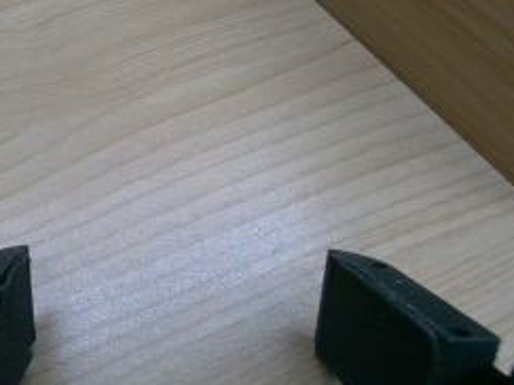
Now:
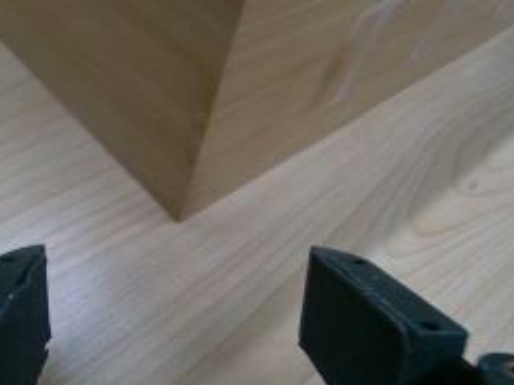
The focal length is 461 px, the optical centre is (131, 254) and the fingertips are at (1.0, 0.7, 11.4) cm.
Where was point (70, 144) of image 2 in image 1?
[403, 113]
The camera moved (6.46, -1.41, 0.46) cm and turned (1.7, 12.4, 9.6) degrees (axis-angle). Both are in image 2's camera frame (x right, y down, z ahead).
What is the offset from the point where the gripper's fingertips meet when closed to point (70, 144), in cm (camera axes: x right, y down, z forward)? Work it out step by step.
Match in image 1: (403, 113)
Lens distortion: small
Without the rotation = (403, 113) rotated by (-1.7, -12.4, -9.6) degrees = (258, 108)
Disparity in x = 258 - 70 = 188 px
Pixels from centre = 258 - 131 = 127 px
Depth = (focal length * move right - pixels from centre * move ahead) / disparity = (461 * 6.46 - 127 * 0.46) / 188 = (2978.06 - 58.42) / 188 = 2919.64 / 188 = 15.5 cm
Right of the camera = (x - centre x) * depth / focal length = (70 - 131) * 15.5 / 461 = -2.1 cm
Down from the camera = (y - centre y) * depth / focal length = (144 - 254) * 15.5 / 461 = -3.7 cm
Offset = (right, down, depth) - fingertips = (-2.1, -3.7, 15.5) - (1.0, 0.7, 11.4) = (-3.1, -4.4, 4.1) cm
Would the fingertips close on that exact spot? no
